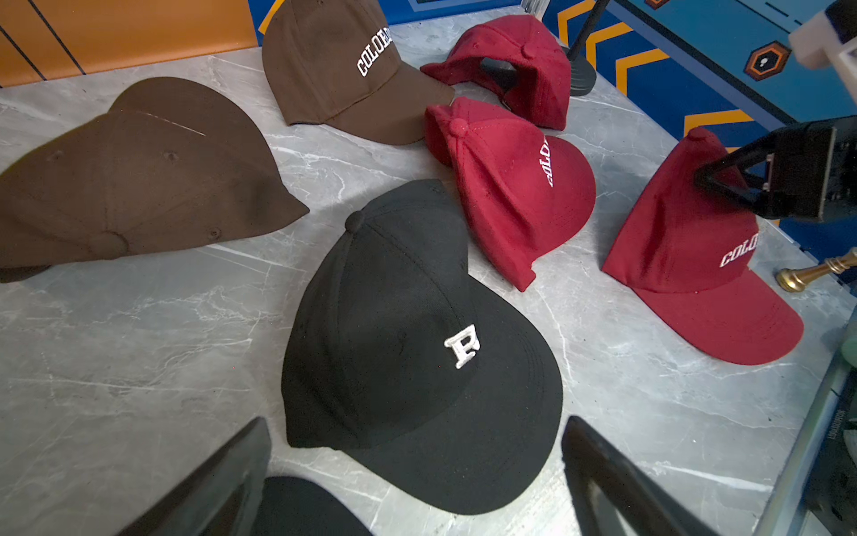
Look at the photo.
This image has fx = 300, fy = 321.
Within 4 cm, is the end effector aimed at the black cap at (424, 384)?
no
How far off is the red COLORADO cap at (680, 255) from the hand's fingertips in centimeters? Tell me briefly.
34.5 cm.
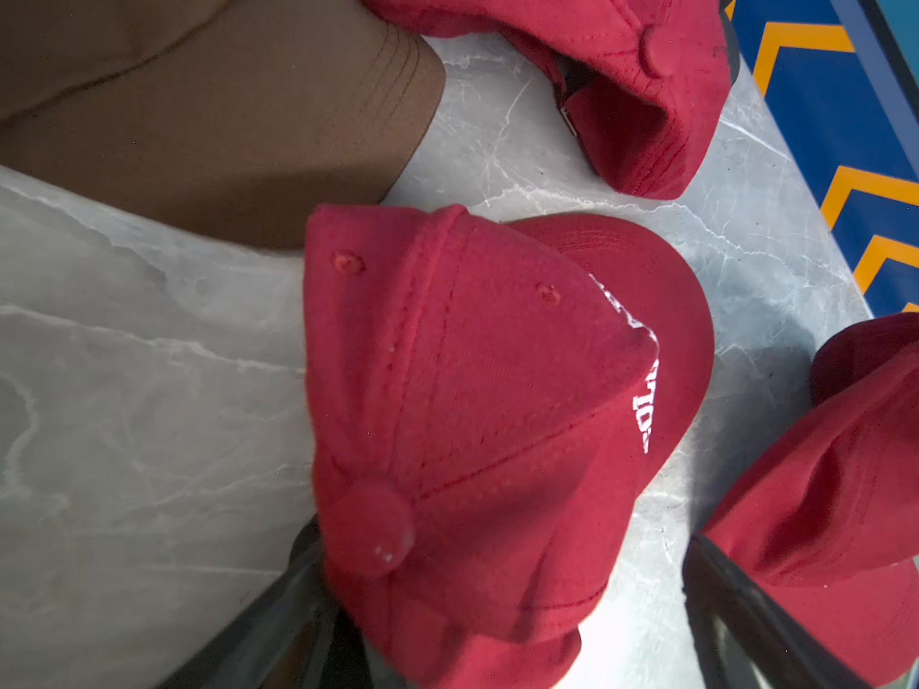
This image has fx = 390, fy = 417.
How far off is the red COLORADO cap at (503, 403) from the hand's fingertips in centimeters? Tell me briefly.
3.8 cm.
